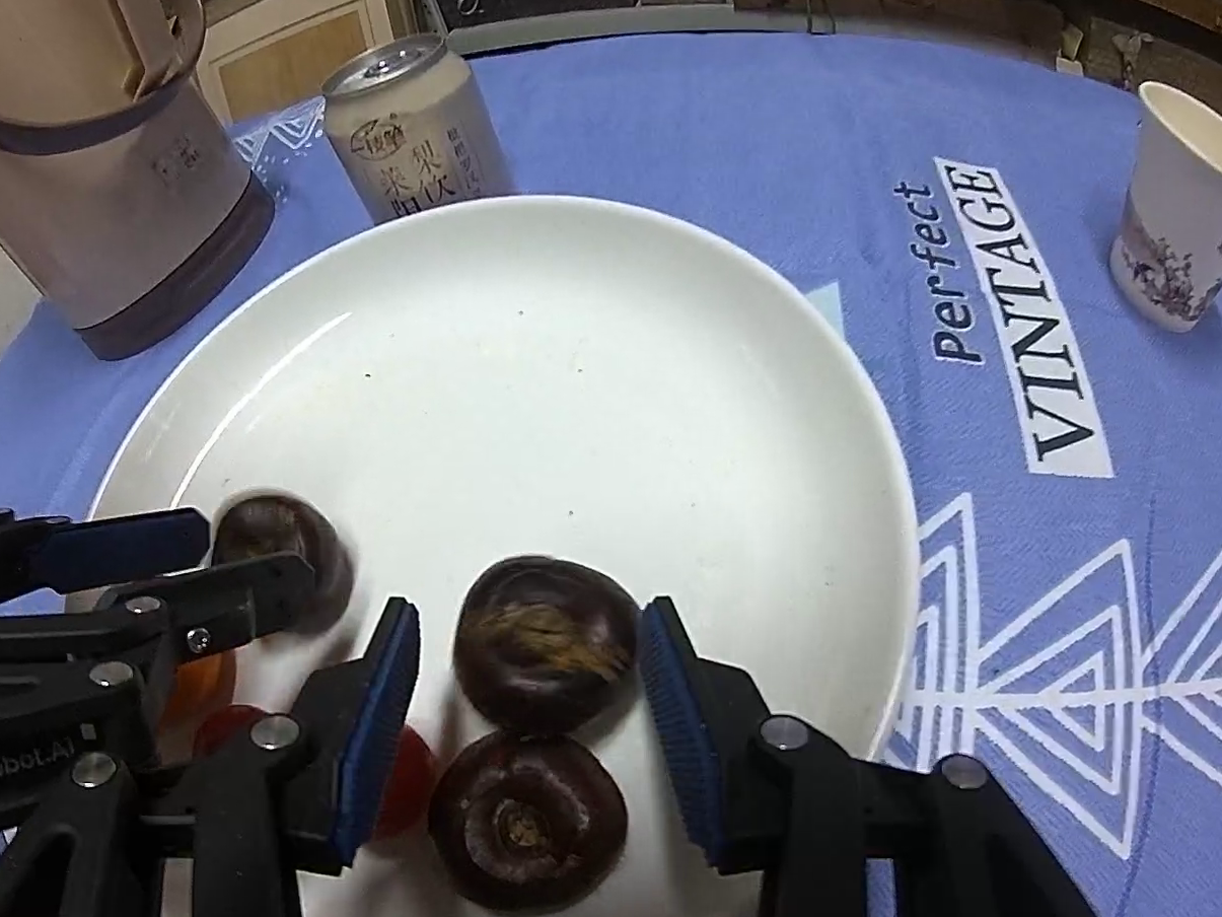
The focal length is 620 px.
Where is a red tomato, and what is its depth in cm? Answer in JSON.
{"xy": [410, 784], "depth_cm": 13.0}
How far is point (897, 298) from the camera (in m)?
0.191
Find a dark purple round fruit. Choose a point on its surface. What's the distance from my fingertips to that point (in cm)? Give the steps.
Where the fingertips would meet: at (531, 633), depth ≈ 12.9 cm
Dark purple round fruit: at (545, 646), depth ≈ 12.4 cm
Forward = object depth − fingertip depth = 12.4 − 12.9 = -0.5 cm
Right of the fingertips ≈ 0.3 cm
Down from the fingertips ≈ 0.1 cm
Total distance = √(forward² + right² + down²) = √((-0.5)² + 0.3² + 0.1²) = 0.6 cm
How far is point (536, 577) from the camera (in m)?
0.134
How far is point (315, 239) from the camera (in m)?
0.309
